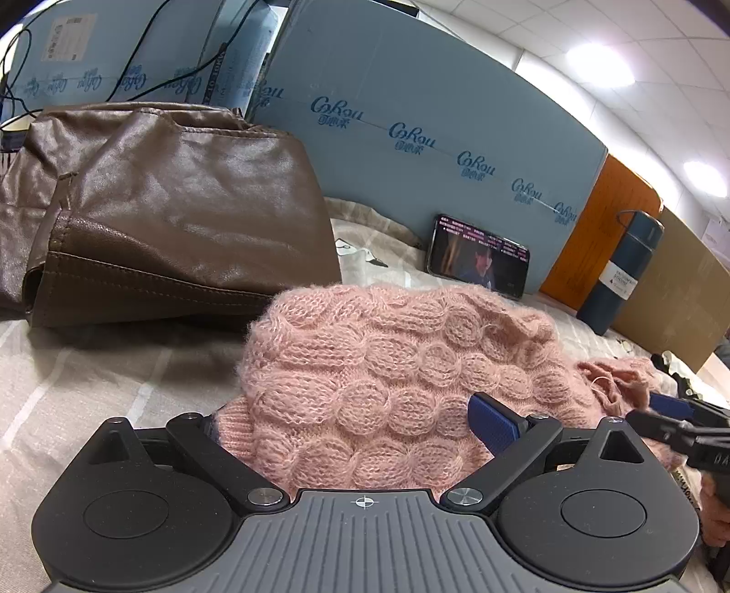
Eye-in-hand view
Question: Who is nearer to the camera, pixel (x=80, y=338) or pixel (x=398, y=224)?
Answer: pixel (x=80, y=338)

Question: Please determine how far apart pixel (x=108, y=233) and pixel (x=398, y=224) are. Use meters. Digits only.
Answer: 0.303

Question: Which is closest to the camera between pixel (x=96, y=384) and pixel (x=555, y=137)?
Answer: pixel (x=96, y=384)

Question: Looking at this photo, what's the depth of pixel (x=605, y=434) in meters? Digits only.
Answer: 0.074

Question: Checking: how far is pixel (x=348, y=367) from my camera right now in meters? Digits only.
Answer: 0.119

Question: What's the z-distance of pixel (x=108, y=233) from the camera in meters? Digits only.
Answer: 0.100

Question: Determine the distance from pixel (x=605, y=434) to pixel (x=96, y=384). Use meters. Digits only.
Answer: 0.180

